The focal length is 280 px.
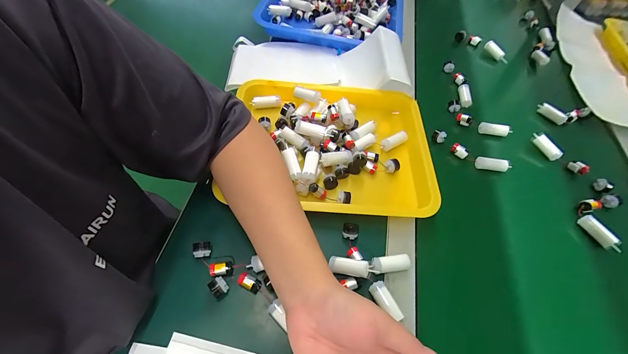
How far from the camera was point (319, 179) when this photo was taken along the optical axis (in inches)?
17.33

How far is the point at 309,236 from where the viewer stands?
0.30 metres

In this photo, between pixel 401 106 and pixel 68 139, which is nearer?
pixel 68 139

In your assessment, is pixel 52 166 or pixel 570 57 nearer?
pixel 52 166

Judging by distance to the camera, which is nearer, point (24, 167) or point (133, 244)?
point (24, 167)

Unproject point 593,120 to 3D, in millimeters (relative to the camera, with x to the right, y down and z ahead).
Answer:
(580, -117, 579)

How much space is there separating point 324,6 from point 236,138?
558mm

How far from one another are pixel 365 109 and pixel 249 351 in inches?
16.98

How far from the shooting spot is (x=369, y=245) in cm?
40.1

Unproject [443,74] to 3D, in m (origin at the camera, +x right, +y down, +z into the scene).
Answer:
(0.308, -0.243, 0.663)

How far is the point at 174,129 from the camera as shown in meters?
0.28

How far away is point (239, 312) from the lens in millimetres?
337

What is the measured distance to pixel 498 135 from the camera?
0.54 m

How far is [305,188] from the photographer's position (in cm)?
41.5

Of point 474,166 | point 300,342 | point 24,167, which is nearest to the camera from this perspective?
point 24,167

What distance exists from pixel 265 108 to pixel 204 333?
375 millimetres

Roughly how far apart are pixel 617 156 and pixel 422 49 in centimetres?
52.4

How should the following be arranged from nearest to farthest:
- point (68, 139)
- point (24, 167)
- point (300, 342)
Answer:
point (24, 167) < point (68, 139) < point (300, 342)

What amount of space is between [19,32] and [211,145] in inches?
6.68

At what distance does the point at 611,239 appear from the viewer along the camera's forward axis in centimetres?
41.9

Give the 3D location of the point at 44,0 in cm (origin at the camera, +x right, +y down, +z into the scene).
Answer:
(-17.7, -11.5, 18.3)

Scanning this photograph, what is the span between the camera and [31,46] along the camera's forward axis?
0.585ft

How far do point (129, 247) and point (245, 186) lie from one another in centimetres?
14.4
